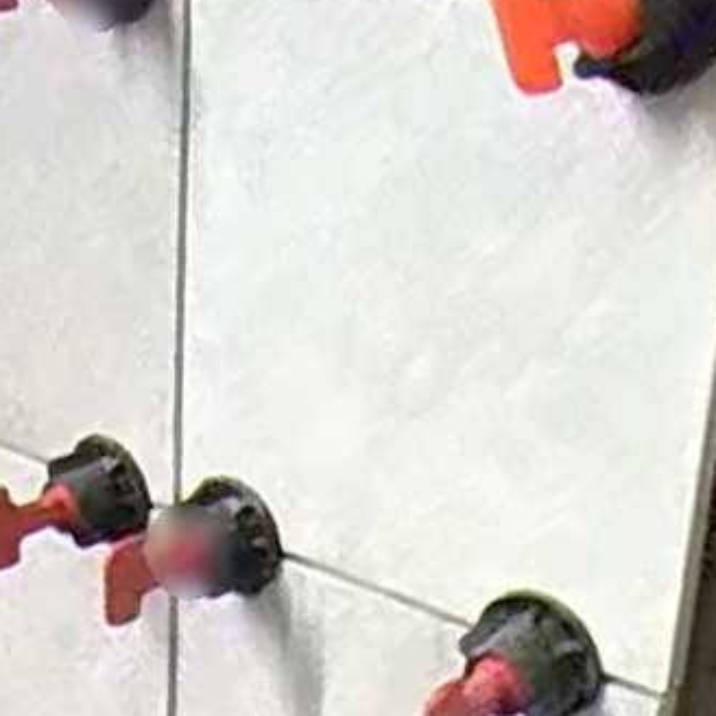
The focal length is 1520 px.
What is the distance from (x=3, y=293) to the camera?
18.18 inches

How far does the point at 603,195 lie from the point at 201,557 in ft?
0.49

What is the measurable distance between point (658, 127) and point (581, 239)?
3.0cm

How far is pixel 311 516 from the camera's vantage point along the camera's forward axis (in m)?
0.40

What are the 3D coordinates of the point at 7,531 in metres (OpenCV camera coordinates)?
(-0.098, 0.049, 0.417)

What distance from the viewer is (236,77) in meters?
0.38

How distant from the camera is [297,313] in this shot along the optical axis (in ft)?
1.27

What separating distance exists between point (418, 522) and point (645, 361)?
7.5 centimetres

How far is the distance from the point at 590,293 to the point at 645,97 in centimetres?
4.6

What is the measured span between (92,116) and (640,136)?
0.16 meters

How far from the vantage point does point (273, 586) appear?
16.38 inches

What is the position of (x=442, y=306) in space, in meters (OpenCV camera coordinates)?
(0.019, -0.012, 0.361)

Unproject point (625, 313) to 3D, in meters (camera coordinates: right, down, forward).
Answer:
(0.057, -0.009, 0.335)

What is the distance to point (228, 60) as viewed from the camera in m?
0.38

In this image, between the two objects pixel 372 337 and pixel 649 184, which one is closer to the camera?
pixel 649 184

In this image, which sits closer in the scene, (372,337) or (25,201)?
(372,337)

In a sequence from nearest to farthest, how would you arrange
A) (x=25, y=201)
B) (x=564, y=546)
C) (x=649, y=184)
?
1. (x=649, y=184)
2. (x=564, y=546)
3. (x=25, y=201)

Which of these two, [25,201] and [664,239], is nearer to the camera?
[664,239]

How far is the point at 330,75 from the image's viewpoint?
365 mm

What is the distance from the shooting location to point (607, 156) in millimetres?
324

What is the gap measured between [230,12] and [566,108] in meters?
0.10

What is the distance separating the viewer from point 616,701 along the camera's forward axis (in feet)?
1.16

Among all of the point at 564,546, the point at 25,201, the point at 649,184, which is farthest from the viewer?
the point at 25,201
